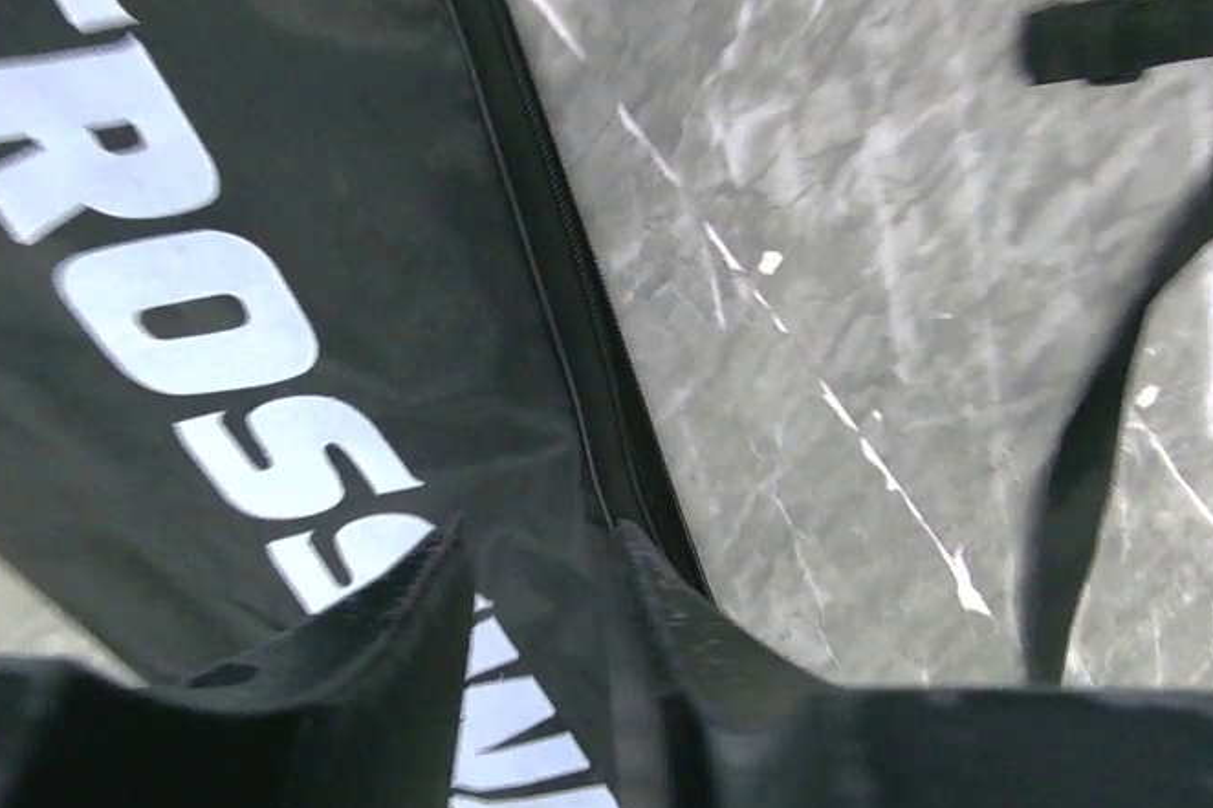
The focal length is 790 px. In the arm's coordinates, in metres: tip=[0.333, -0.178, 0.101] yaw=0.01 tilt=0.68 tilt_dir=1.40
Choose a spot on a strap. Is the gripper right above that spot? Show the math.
Strap: at (1098, 41)
Where the gripper would land: (514, 436)
Offset right in the picture: about 0.168 m
Offset up in the picture: about 0.112 m
Picture right, in the arm's axes = (cos(yaw), sin(yaw)) = (cos(0.01), sin(0.01)) = (1.000, 0.010)
Picture up, in the arm's axes = (-sin(yaw), cos(yaw)) = (-0.010, 1.000)
Move = offset right * picture right + offset up * picture up = 0.168 * (1.000, 0.010) + 0.112 * (-0.010, 1.000) = (0.167, 0.114) m
Goal = tip + move = (0.333, -0.178) + (0.167, 0.114) = (0.500, -0.064) m
Length of the move = sqrt(0.167^2 + 0.114^2) = 0.202 m
Lined up (within 0.02 m)? 0.202 >= 0.02, so no
